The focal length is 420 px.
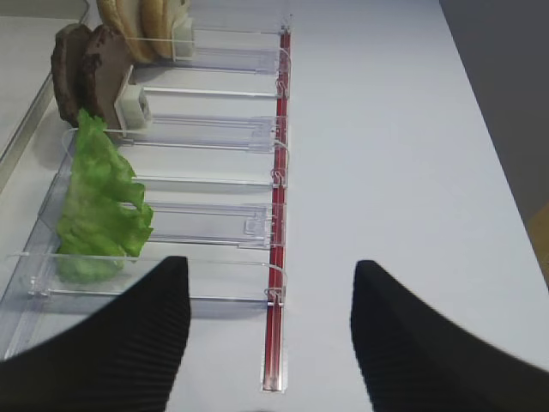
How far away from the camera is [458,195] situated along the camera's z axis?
1.204 ft

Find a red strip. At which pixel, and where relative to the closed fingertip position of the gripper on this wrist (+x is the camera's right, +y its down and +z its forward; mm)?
(276, 215), offset (0, -7, 223)

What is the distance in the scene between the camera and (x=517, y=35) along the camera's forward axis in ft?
2.08

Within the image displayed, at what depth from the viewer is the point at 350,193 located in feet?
1.19

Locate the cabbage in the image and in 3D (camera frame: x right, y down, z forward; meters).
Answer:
[99, 206], at (-0.115, 0.009, 0.272)

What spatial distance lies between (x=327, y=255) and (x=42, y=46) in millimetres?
385

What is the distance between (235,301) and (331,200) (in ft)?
0.39

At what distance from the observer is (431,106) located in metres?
0.44

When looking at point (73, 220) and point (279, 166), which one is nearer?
point (73, 220)

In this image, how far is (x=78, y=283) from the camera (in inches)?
11.75

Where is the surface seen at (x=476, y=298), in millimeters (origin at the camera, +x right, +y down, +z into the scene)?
(146, 77, 310)

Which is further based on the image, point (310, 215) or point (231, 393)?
point (310, 215)

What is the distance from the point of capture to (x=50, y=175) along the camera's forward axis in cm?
36.1

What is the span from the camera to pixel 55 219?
0.34m

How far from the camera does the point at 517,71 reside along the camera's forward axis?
26.99 inches

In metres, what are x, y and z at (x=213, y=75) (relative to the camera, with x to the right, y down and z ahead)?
(-0.069, -0.126, 0.452)

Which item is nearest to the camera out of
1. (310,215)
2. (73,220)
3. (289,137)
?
(73,220)

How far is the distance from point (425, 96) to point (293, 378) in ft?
1.04

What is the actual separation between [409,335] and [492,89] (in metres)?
0.75
